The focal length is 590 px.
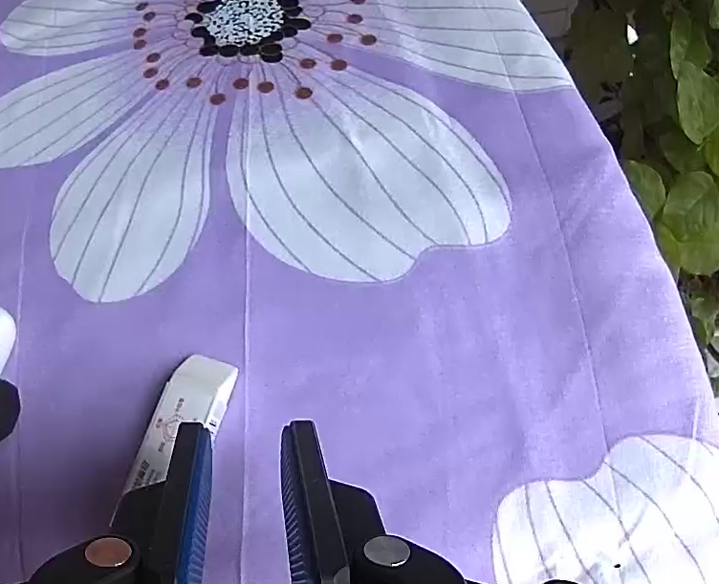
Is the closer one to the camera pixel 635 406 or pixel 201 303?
pixel 635 406

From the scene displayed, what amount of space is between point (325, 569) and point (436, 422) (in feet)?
0.267

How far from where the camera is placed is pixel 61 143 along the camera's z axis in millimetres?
206

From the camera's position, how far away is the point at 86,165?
0.200m

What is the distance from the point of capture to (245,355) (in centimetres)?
16.6

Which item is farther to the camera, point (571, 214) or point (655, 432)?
point (571, 214)

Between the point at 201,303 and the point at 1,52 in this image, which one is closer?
the point at 201,303

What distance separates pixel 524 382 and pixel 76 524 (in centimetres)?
13.3

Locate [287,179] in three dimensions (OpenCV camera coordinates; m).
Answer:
(-0.023, -0.036, 0.187)

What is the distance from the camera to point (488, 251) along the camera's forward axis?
0.563 ft

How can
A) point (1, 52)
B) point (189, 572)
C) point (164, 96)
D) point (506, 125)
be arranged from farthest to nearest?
point (1, 52), point (164, 96), point (506, 125), point (189, 572)

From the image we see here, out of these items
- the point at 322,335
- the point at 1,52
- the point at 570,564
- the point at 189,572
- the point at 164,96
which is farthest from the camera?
the point at 1,52

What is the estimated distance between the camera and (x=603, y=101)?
514mm

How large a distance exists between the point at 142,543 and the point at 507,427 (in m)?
0.101

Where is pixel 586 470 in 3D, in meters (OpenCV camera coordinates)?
(0.062, 0.047, 0.144)

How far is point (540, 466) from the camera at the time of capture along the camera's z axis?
0.479ft

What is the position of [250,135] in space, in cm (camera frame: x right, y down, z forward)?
(-3.6, -5.4, 19.6)

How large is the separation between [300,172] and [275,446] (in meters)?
0.087

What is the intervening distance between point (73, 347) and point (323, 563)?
130mm

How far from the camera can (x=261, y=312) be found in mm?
171

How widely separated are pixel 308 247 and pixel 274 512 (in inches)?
3.09

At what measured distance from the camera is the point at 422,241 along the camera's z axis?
0.175 m

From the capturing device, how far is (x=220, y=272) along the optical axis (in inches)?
6.97
